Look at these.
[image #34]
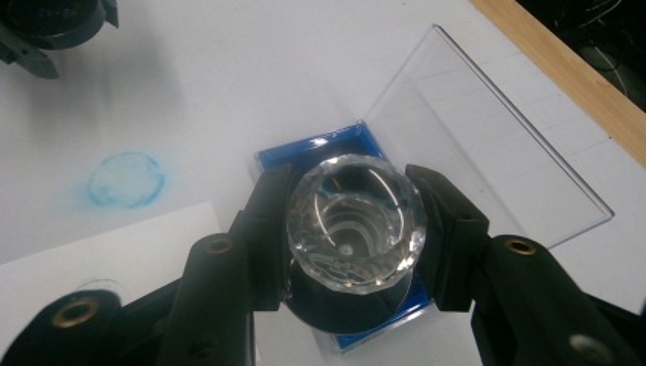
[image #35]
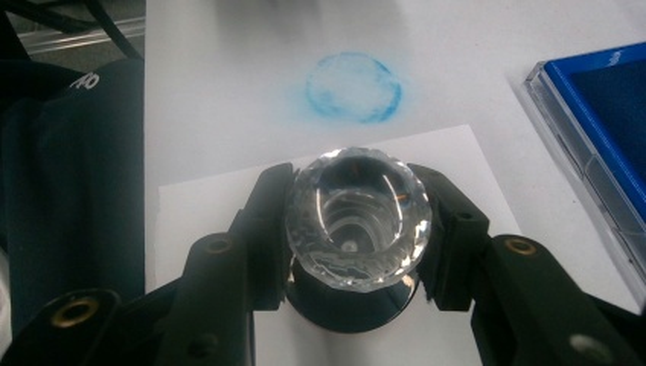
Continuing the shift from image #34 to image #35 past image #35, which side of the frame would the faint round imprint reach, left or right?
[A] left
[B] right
B

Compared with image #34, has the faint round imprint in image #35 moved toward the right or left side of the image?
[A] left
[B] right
B

